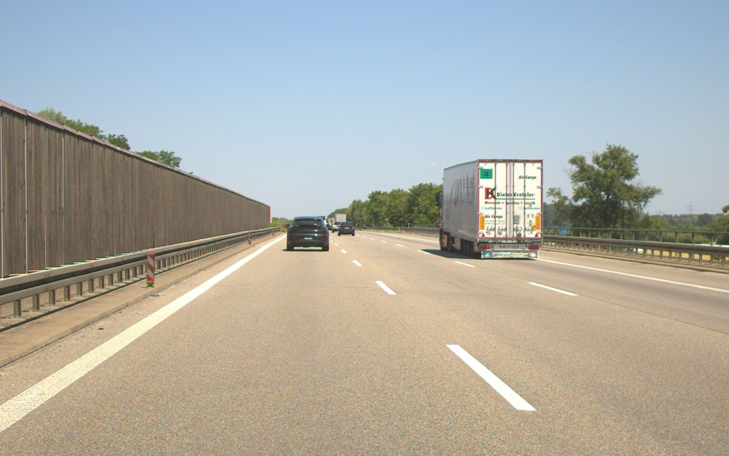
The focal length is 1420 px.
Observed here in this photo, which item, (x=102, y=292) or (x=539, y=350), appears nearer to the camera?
(x=539, y=350)

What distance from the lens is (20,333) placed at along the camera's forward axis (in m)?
17.4

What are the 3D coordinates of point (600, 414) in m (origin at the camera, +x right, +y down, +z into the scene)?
(1.87, 1.46, 11.23)

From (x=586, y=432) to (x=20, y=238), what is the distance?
1605 cm

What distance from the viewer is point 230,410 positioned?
1130 centimetres

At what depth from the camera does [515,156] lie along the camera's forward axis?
55.2 metres

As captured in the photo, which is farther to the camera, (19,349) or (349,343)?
(349,343)

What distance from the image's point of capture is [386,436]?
10010 millimetres

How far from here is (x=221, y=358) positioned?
15451mm

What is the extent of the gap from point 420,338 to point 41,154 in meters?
10.8

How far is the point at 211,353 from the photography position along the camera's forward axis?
52.6ft

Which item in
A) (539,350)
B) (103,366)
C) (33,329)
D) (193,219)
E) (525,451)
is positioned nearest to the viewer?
(525,451)

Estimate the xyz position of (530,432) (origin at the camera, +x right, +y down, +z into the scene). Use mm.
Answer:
(1198, 1463, 10246)

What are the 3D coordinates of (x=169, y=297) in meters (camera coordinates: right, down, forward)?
(-3.67, 1.30, 26.71)

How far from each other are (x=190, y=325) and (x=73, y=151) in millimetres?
10908

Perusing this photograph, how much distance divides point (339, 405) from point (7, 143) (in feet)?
44.0

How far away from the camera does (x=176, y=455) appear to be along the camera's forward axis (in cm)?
918

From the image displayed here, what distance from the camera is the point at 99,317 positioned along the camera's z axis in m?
19.9

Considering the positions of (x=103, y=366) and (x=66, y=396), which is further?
(x=103, y=366)

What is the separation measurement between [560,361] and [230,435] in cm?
611

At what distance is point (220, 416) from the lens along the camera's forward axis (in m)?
10.9

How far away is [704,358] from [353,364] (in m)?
4.05

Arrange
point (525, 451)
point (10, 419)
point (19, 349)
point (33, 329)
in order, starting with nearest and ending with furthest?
point (525, 451), point (10, 419), point (19, 349), point (33, 329)
